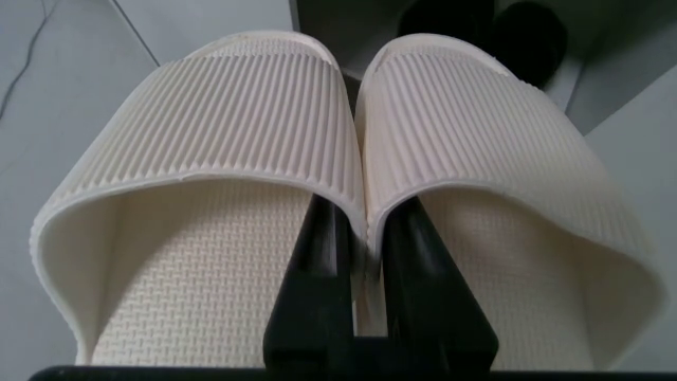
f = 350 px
What's the z-distance of the point at (40, 173) from the camera? Round it. Reply in plain English. It's about 78cm away.
What distance is the point at (69, 156) from the camera at? Round it. Reply in plain English. The camera is 78cm from the point at (69, 156).
Find the distance between the point at (40, 173) and the point at (69, 156). Round it. Reply in plain English. My estimate is 7cm.
